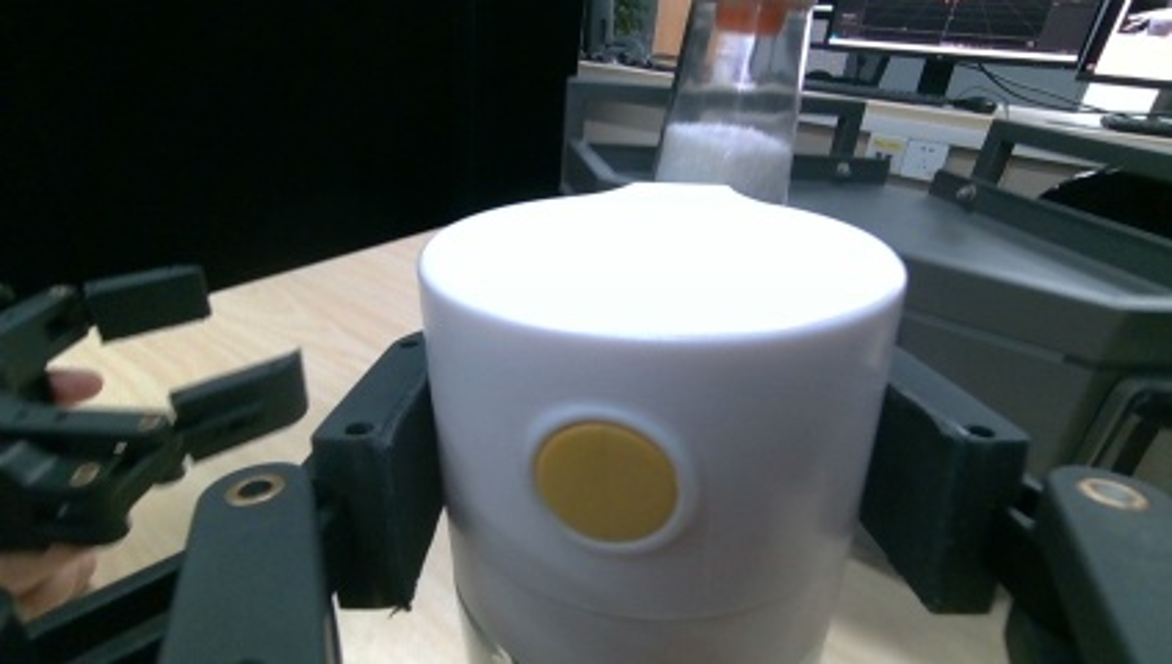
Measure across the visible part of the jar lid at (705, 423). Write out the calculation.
Physical size ≈ 5.4 cm
Edge pixels: (438, 423), (877, 423)
Size in the image = 877 - 438 = 439 px
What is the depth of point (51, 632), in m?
0.060
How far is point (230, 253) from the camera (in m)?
1.251
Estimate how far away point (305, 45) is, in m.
1.288
